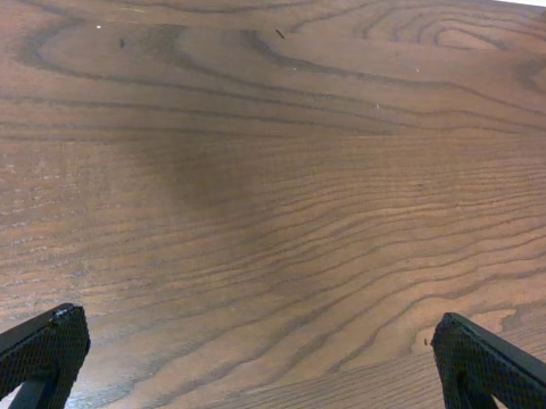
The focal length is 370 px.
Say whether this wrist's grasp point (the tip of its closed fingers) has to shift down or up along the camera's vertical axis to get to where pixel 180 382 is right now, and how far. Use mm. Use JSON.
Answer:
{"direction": "down", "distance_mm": 87}

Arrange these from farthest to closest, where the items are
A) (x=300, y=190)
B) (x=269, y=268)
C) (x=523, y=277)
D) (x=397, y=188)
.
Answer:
(x=523, y=277)
(x=397, y=188)
(x=300, y=190)
(x=269, y=268)

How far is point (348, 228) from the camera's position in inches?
12.33

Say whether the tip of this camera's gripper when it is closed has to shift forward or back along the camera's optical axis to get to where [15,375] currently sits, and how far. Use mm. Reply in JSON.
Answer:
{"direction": "back", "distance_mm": 27}

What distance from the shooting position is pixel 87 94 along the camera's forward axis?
10.23 inches

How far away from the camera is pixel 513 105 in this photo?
1.343 feet

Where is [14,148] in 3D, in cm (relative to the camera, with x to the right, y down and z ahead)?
(-17.4, -3.8, 23.8)

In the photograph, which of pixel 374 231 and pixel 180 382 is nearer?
pixel 180 382

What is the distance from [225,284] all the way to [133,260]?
0.222ft

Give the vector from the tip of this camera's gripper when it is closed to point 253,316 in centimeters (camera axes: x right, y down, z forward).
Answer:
(-1.1, 4.8, 17.8)

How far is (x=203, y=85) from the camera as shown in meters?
0.291

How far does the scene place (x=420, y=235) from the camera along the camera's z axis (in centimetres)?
33.7

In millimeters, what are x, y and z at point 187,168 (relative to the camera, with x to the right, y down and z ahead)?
(-65, -27, 275)

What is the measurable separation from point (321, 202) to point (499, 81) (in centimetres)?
26.5

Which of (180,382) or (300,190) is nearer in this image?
(180,382)

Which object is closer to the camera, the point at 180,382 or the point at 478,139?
the point at 180,382

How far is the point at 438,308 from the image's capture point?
330 millimetres

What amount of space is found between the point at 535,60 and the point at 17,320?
56.2cm

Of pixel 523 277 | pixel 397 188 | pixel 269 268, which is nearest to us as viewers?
pixel 269 268

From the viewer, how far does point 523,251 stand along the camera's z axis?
376 millimetres

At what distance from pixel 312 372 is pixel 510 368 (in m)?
0.232

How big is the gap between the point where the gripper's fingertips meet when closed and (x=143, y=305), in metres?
0.180

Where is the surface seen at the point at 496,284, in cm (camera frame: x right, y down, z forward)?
(21.2, 7.6, 35.7)

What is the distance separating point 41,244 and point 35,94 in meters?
0.105

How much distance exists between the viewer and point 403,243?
32.9cm

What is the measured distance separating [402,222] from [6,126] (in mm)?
316

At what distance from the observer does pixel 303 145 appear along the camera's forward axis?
0.312 meters
